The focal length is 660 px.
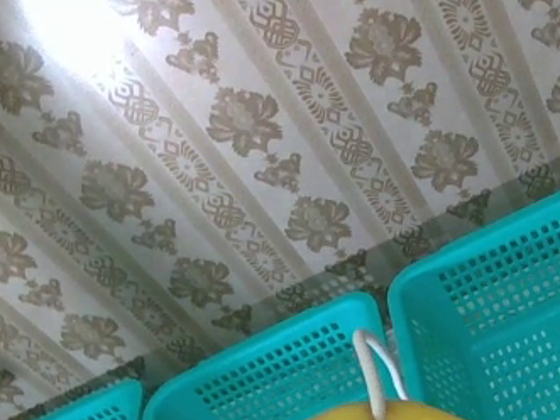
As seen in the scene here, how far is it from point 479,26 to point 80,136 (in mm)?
361

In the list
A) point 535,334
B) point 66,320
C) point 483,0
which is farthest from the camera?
point 66,320

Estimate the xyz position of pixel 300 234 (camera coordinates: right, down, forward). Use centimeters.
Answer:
(2.2, 2.4, 67.3)

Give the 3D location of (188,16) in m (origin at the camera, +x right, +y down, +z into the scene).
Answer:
(-0.072, -0.156, 0.540)

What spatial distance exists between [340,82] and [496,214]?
0.22 meters

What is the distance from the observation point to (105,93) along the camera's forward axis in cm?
58.1

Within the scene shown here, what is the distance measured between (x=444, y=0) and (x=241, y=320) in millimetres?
403

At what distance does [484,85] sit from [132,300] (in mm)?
420

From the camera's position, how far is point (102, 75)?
570mm

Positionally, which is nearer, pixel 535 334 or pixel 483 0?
pixel 483 0

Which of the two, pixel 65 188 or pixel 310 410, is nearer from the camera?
pixel 65 188

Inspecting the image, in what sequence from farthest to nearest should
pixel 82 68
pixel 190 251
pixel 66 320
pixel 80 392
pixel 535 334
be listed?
pixel 80 392
pixel 66 320
pixel 190 251
pixel 535 334
pixel 82 68

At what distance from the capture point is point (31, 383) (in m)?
0.79

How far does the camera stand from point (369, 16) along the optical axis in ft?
1.77

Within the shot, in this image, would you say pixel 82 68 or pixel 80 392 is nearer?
pixel 82 68

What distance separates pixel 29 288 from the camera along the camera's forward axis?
2.326 ft

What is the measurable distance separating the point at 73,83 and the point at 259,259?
0.810 ft

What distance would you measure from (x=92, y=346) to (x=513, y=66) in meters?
0.53

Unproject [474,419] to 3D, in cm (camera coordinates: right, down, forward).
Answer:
(16.9, 18.1, 56.1)

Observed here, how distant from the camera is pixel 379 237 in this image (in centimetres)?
67.7

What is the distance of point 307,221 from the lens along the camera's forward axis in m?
0.66

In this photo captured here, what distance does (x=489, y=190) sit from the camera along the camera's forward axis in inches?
25.33

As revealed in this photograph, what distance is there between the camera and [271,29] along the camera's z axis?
546 mm
